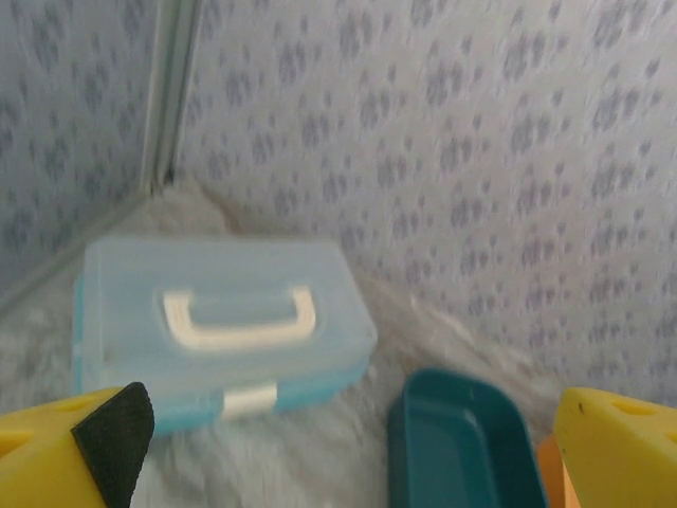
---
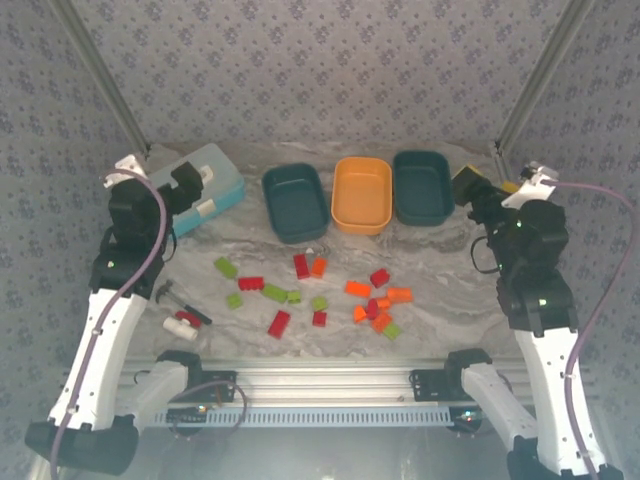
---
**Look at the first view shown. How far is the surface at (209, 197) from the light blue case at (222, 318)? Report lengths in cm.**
34.2

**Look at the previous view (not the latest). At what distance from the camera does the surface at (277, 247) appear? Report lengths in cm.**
43.1

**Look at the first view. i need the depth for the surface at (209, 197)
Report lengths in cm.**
64.8

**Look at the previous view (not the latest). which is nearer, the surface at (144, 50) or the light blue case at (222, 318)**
light blue case at (222, 318)

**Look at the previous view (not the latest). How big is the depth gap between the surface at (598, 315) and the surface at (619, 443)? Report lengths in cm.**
53.8

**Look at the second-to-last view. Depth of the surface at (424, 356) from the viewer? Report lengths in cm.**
58.0

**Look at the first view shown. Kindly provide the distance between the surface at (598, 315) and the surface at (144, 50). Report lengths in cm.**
70.4

